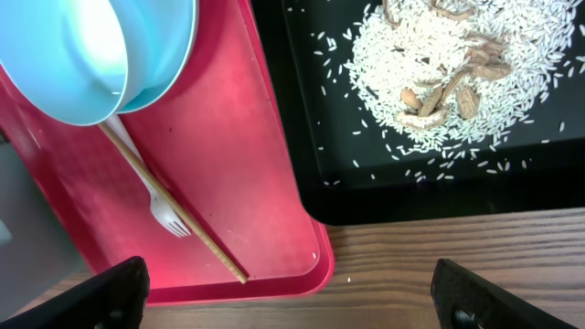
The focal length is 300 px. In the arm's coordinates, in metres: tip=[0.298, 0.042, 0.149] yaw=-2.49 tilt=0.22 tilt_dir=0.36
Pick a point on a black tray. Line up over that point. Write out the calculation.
Black tray: at (364, 200)
Going straight down, the gripper lands at: (332, 138)
Error right in the picture ≈ 0.029 m
Error up in the picture ≈ -0.047 m
Picture right, in the arm's axes = (cos(yaw), sin(yaw)) = (cos(-2.49), sin(-2.49)) = (-0.795, -0.606)
Picture up, in the arm's axes = (-sin(yaw), cos(yaw)) = (0.606, -0.795)
Move = error right · picture right + error up · picture up = 0.029 · (-0.795, -0.606) + (-0.047) · (0.606, -0.795) = (-0.052, 0.020) m
Target = tip + move = (0.298, 0.042) + (-0.052, 0.020) = (0.246, 0.062) m
Length of the move = √((-0.052)² + 0.020²) = 0.056 m
Lined up to begin with (within 0.02 m)? 0.056 ≥ 0.02, so no
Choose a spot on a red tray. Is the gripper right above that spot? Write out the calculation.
Red tray: at (207, 133)
Going straight down, the gripper lands at: (332, 138)
Error right in the picture ≈ -0.110 m
Error up in the picture ≈ -0.003 m
Picture right, in the arm's axes = (cos(yaw), sin(yaw)) = (cos(-2.49), sin(-2.49)) = (-0.795, -0.606)
Picture up, in the arm's axes = (-sin(yaw), cos(yaw)) = (0.606, -0.795)
Move = error right · picture right + error up · picture up = -0.110 · (-0.795, -0.606) + (-0.003) · (0.606, -0.795) = (0.086, 0.069) m
Target = tip + move = (0.298, 0.042) + (0.086, 0.069) = (0.384, 0.111) m
Length of the move = √(0.086² + 0.069²) = 0.110 m
Lined up (within 0.02 m)? 0.110 ≥ 0.02, so no
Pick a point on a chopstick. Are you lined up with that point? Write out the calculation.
Chopstick: at (134, 161)
Going straight down, the gripper lands at: (332, 138)
Error right in the picture ≈ -0.186 m
Error up in the picture ≈ -0.033 m
Picture right, in the arm's axes = (cos(yaw), sin(yaw)) = (cos(-2.49), sin(-2.49)) = (-0.795, -0.606)
Picture up, in the arm's axes = (-sin(yaw), cos(yaw)) = (0.606, -0.795)
Move = error right · picture right + error up · picture up = -0.186 · (-0.795, -0.606) + (-0.033) · (0.606, -0.795) = (0.128, 0.139) m
Target = tip + move = (0.298, 0.042) + (0.128, 0.139) = (0.426, 0.181) m
Length of the move = √(0.128² + 0.139²) = 0.189 m
Lined up (within 0.02 m)? 0.189 ≥ 0.02, so no
